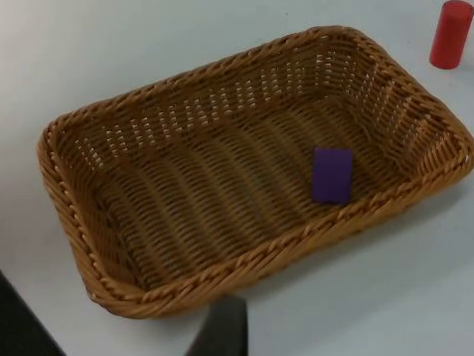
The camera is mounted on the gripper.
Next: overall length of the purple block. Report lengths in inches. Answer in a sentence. The longest measurement of the purple block is around 1.7 inches.
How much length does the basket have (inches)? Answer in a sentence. Measured end to end, the basket is approximately 11.7 inches.
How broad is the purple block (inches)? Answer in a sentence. Width-wise, the purple block comes in at 1.1 inches.
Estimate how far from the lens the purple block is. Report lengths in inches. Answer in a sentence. The camera sees the purple block at a depth of 18.4 inches.
